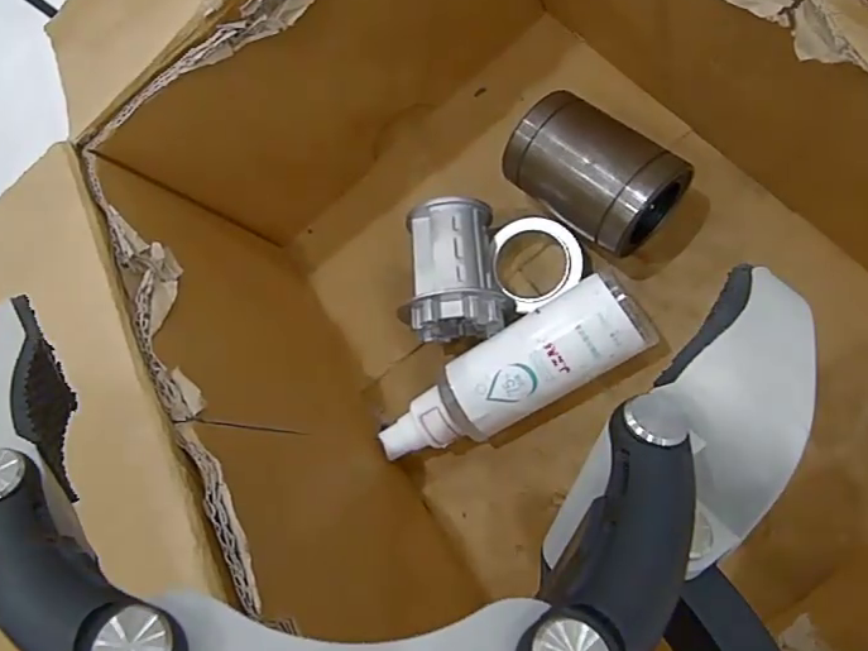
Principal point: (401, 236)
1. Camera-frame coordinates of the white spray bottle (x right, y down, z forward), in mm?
73, 55, 270
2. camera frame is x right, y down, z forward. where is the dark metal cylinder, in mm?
99, -31, 270
